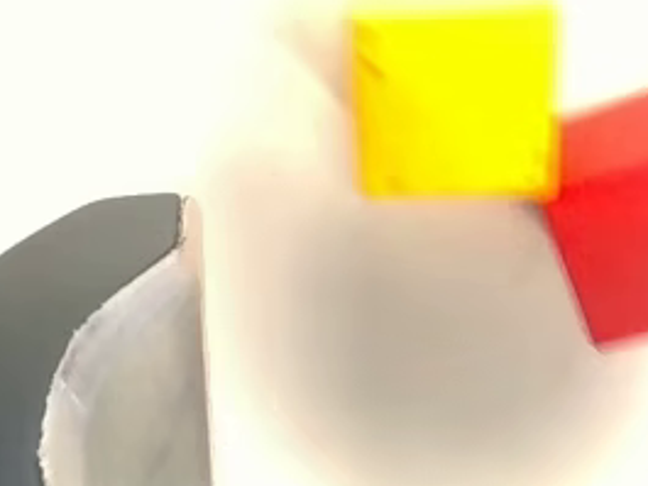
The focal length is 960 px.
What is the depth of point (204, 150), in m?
0.252
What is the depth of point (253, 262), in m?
0.266
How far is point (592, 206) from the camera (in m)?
0.198
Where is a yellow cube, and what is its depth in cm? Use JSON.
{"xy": [453, 50], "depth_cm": 18.7}
